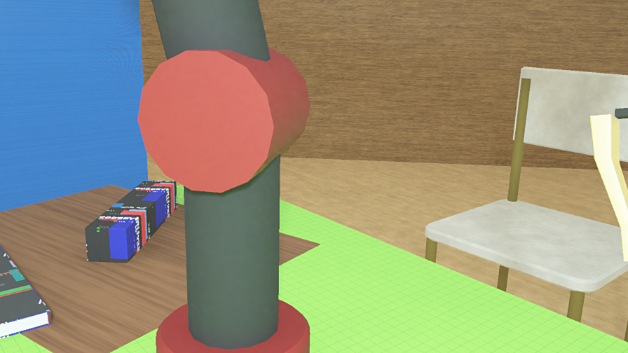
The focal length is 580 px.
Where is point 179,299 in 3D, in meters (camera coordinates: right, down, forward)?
(-0.128, 0.117, 0.555)

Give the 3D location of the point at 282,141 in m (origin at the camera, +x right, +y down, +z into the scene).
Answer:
(-0.020, -0.023, 0.382)

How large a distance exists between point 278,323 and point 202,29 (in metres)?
0.227

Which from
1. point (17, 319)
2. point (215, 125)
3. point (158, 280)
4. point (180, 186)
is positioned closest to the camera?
point (215, 125)

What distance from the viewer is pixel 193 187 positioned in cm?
37.0

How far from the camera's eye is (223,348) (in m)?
0.412

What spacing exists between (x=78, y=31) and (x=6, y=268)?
66.5 cm

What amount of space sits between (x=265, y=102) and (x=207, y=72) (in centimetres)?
3.9

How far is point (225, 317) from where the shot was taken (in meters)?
0.406

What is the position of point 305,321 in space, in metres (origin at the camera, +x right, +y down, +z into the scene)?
(-0.007, 0.113, 0.455)

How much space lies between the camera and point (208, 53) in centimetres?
34.5

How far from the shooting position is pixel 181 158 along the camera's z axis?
367mm

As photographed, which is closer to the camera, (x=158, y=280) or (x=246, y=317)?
(x=246, y=317)

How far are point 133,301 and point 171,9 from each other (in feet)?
0.989

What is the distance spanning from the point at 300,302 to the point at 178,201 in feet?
1.177

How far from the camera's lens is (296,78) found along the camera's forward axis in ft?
1.364

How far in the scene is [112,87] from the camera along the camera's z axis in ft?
3.869

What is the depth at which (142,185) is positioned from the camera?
78.0cm

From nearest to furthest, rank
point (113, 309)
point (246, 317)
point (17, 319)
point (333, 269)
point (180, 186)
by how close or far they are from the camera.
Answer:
point (246, 317), point (17, 319), point (113, 309), point (333, 269), point (180, 186)

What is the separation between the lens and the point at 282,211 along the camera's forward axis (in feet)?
2.694

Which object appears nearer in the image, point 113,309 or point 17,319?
point 17,319

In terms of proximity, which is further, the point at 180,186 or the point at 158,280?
the point at 180,186

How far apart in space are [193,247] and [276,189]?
70mm
